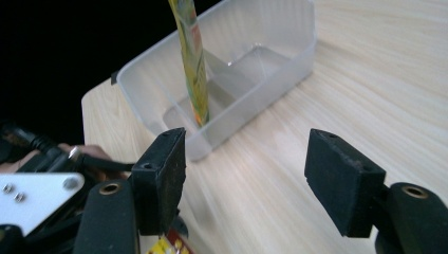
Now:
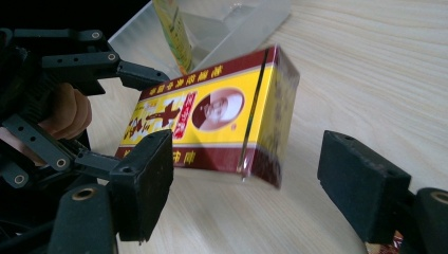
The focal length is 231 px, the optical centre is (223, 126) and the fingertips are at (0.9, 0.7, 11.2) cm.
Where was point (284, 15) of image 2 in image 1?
[306, 72]
